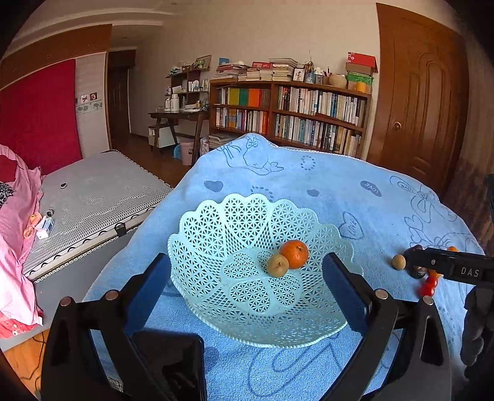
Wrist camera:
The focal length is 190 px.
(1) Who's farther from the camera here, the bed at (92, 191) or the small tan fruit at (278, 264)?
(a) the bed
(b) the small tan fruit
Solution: (a)
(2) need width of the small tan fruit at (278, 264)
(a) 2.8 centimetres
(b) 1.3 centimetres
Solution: (a)
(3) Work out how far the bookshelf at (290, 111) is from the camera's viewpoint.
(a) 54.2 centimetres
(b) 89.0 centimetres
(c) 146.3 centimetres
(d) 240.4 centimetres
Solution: (c)
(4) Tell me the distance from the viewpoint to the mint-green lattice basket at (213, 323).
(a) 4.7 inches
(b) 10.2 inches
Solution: (a)
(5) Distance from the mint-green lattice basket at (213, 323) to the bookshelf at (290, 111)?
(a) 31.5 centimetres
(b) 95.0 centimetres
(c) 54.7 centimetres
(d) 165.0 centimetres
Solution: (d)
